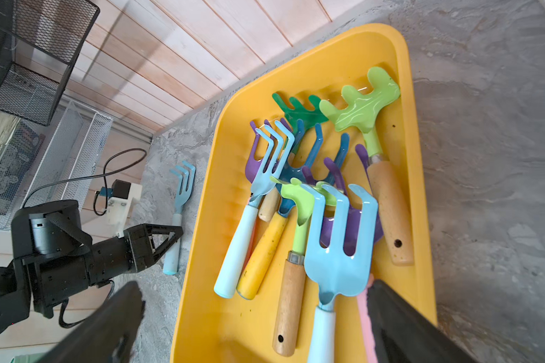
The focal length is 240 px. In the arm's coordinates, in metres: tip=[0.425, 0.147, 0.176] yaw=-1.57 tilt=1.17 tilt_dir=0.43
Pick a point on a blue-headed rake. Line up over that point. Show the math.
Blue-headed rake: pixel (338, 255)
Where the gripper would land: (394, 302)
Offset right in the picture ≈ -0.029 m
Offset up in the picture ≈ 0.034 m
Picture right, in the arm's axes = (cos(yaw), sin(yaw)) = (cos(-1.57), sin(-1.57)) = (0.001, -1.000)
Picture up, in the arm's axes = (-sin(yaw), cos(yaw)) = (1.000, 0.001)
Move = offset right × picture right + offset up × picture up = -0.029 × (0.001, -1.000) + 0.034 × (1.000, 0.001) = (0.034, 0.029) m
Target = tip + move = (0.425, 0.147) + (0.034, 0.029) = (0.459, 0.176) m
Distance to move = √(0.034² + 0.029²) = 0.045 m
Lined up to begin with (within 0.02 m)? 0.045 ≥ 0.02, so no
